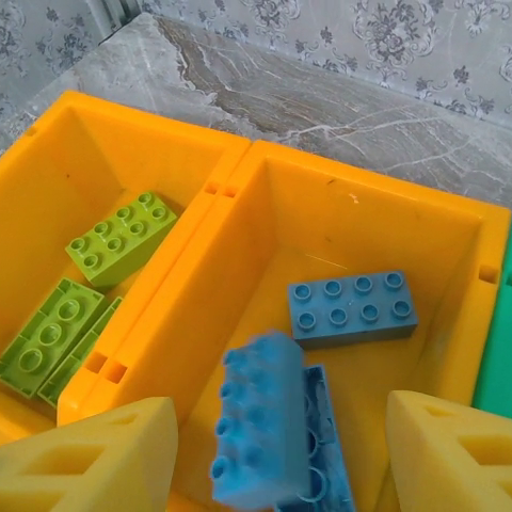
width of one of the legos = 3.4cm
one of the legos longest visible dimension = 6.1cm
